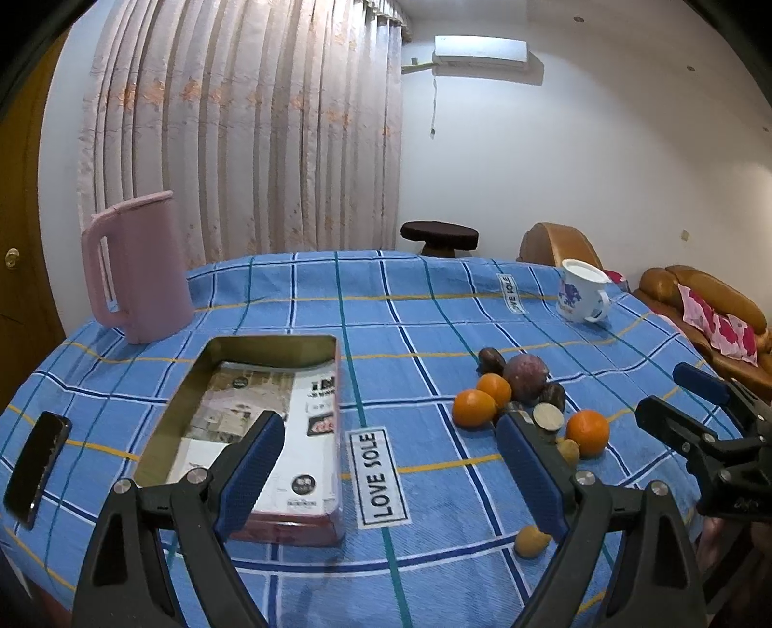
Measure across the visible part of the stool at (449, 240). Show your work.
Actual size ≈ 59.1 cm
Edge pixels: (400, 235), (477, 243)
Apparent size = √((477 - 400)² + (243 - 235)²) = 77 px
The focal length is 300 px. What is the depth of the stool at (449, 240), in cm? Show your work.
Depth = focal length · actual size / apparent size = 300 · 59.1 / 77 = 230.3 cm
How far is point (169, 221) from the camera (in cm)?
32.4
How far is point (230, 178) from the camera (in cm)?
103.2
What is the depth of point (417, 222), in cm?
238.8
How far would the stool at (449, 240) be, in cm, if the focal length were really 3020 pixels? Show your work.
Depth = focal length · actual size / apparent size = 3020 · 59.1 / 77 = 2317.9 cm
